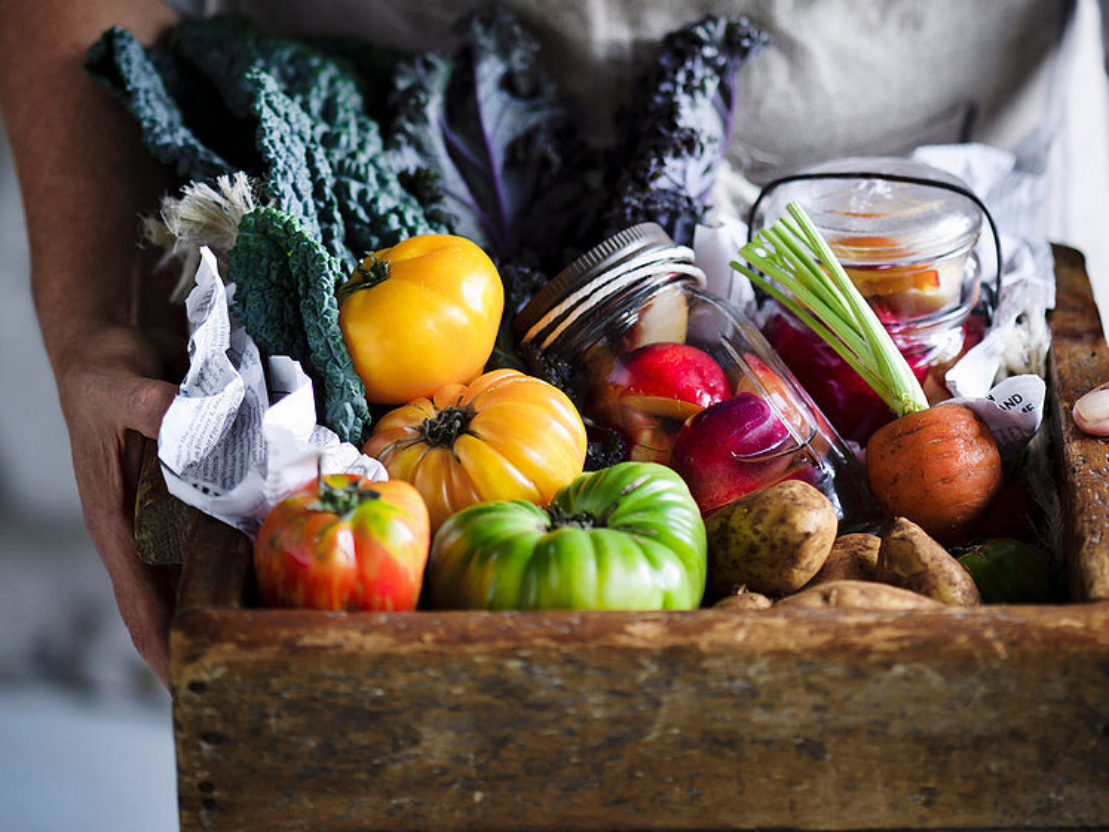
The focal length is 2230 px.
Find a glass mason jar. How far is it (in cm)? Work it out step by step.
Position in the image: (683, 373)
Edge pixels: (558, 275), (869, 514)
Size in the image = √((869 − 558)² + (514 − 275)²) = 392 px
True size ≈ 16.1 cm
Distance from the camera = focal length × true size ÷ size in the image = 2230 × 16.1 ÷ 392 = 91.6 cm
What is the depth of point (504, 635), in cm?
76.1
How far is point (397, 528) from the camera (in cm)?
80.1
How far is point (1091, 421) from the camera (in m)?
0.882
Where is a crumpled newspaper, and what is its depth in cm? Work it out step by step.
Position in the image: (244, 419)
Edge pixels: (201, 248), (273, 504)
Size in the image = √((273 − 201)² + (504 − 248)²) = 266 px
True size ≈ 10.1 cm
Distance from the camera = focal length × true size ÷ size in the image = 2230 × 10.1 ÷ 266 = 84.7 cm
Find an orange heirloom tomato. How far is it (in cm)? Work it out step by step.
Position in the image: (484, 443)
Edge pixels: (364, 453), (585, 434)
Size in the image = √((585 − 364)² + (453 − 434)²) = 222 px
True size ≈ 8.6 cm
Distance from the camera = focal length × true size ÷ size in the image = 2230 × 8.6 ÷ 222 = 86.4 cm
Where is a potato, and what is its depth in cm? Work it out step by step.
Position in the image: (857, 598)
Edge pixels: (777, 603), (940, 605)
Size in the image = √((940 − 777)² + (605 − 603)²) = 163 px
True size ≈ 5.8 cm
Distance from the camera = focal length × true size ÷ size in the image = 2230 × 5.8 ÷ 163 = 79.3 cm
